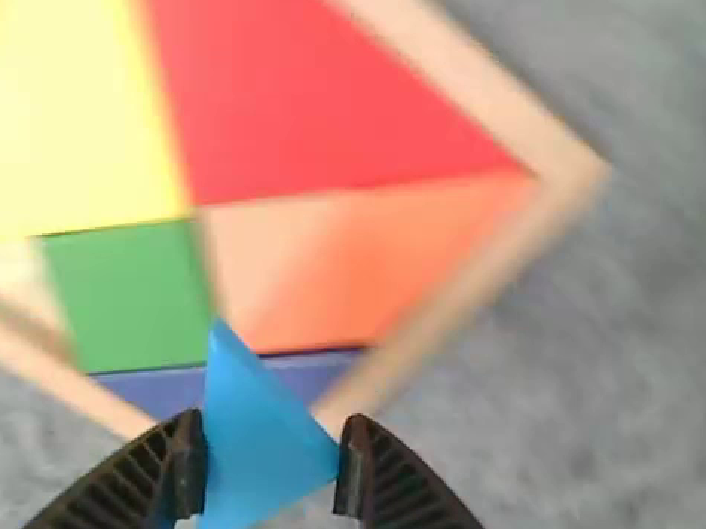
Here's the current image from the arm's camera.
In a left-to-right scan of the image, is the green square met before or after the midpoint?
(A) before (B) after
A

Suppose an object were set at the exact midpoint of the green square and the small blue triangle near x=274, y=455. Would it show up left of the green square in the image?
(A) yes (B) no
B

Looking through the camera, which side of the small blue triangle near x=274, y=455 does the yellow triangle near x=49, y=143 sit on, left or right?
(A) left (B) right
A

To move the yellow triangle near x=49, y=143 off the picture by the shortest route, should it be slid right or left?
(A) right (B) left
B

